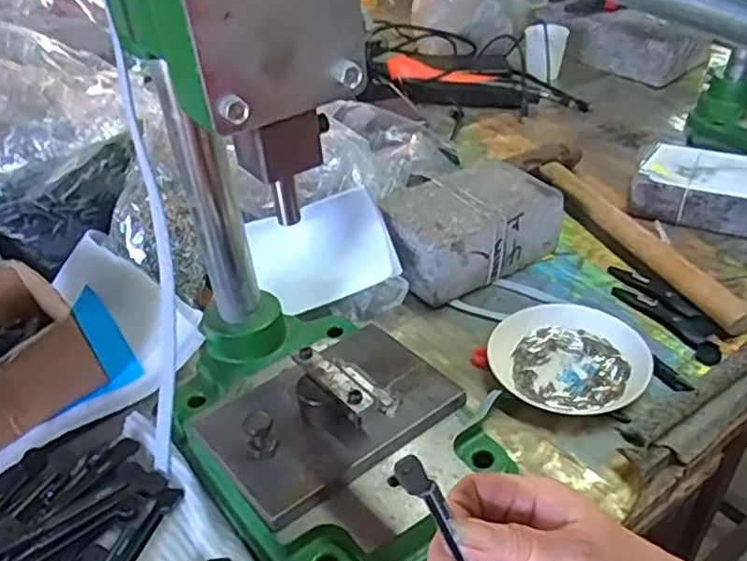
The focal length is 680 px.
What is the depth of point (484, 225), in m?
0.599
